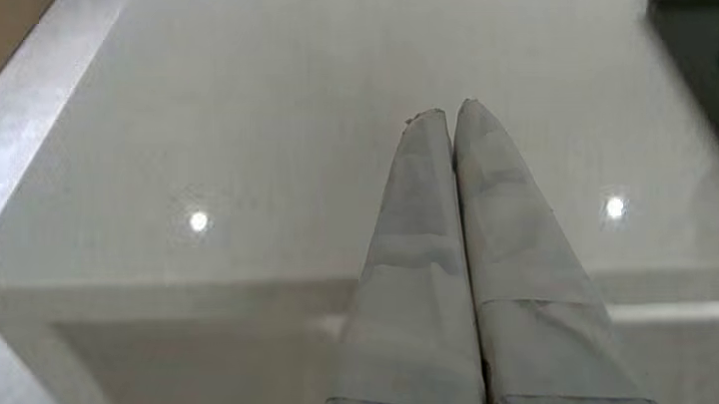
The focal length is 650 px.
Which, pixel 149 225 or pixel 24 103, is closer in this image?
pixel 149 225

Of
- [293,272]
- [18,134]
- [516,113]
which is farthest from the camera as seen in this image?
[18,134]

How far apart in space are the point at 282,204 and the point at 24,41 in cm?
202.5

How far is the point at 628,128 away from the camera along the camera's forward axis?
460mm

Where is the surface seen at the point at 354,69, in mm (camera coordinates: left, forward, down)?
(4, 531, -109)

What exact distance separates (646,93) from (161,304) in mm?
380

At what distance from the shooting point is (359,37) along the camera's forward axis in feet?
1.85

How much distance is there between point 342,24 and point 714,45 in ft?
1.04

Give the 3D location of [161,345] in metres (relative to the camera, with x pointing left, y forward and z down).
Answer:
(0.135, 0.456, 0.098)

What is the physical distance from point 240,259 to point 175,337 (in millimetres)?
84

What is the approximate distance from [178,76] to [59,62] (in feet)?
5.54

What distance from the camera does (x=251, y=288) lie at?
39.5 cm

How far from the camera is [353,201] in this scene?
430 millimetres

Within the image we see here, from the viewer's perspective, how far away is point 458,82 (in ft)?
1.68

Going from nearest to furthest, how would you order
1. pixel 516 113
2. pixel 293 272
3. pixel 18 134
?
pixel 293 272, pixel 516 113, pixel 18 134

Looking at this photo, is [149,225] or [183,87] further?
[183,87]

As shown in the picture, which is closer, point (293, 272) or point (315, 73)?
point (293, 272)

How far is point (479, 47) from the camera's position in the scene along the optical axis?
54.1 cm

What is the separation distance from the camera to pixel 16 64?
2012 millimetres

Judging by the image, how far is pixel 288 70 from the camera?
53.7 centimetres

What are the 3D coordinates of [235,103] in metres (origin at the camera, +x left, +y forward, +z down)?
(0.097, 0.513, -0.078)

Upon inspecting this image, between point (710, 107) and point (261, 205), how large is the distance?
1.083 ft

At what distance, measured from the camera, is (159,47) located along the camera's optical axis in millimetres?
575
